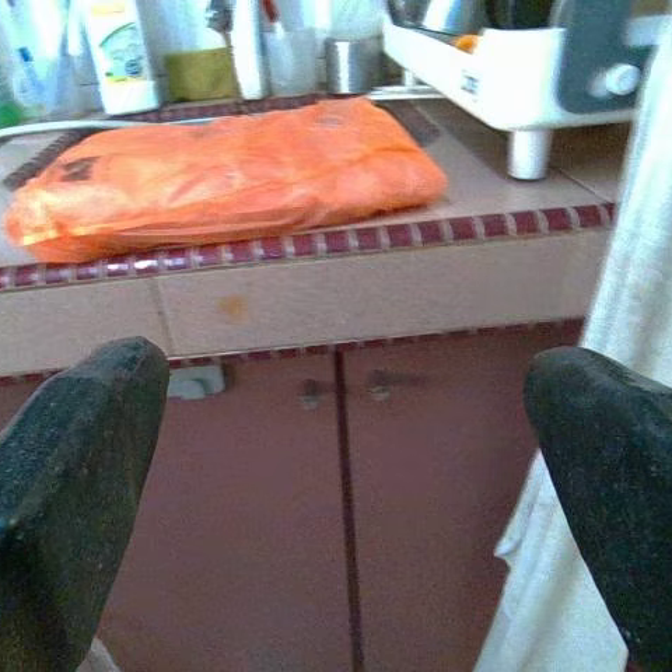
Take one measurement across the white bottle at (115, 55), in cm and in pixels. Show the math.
Actual span ≈ 7.1 cm
Endpoints: (94, 60), (147, 49)
Span in pixels = √((147 - 94)² + (60 - 49)²) = 54 px
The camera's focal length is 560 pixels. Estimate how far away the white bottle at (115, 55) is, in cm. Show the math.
Distance from the camera = focal length · actual span / span in pixels = 560 · 7.1 / 54 = 73.6 cm
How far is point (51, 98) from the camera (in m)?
0.757
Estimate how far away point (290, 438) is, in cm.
49.5
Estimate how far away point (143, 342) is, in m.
0.094
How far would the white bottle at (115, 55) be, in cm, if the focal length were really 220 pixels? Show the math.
Distance from the camera = focal length · actual span / span in pixels = 220 · 7.1 / 54 = 28.9 cm
